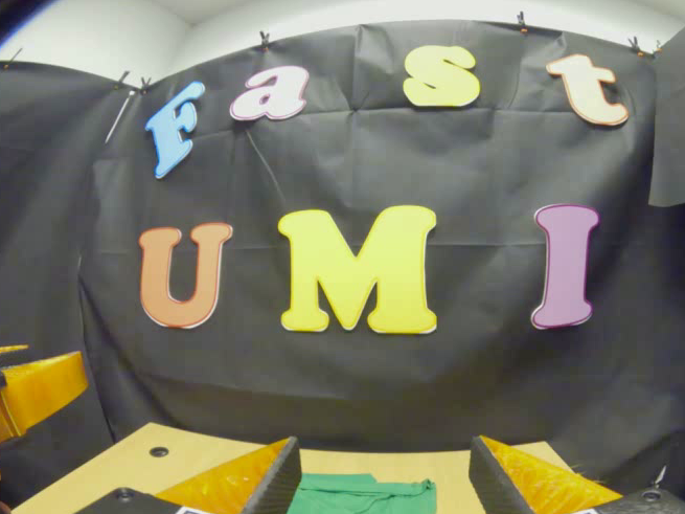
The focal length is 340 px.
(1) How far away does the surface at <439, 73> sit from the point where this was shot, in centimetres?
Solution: Maybe 80.8 cm.
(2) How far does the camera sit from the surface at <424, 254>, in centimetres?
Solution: It's 69.6 cm away.
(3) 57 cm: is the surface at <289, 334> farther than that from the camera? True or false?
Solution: True.
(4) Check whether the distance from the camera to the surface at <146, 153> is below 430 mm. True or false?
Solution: False.
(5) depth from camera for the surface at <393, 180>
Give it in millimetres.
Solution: About 759 mm.
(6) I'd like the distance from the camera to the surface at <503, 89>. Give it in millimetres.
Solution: Maybe 759 mm.
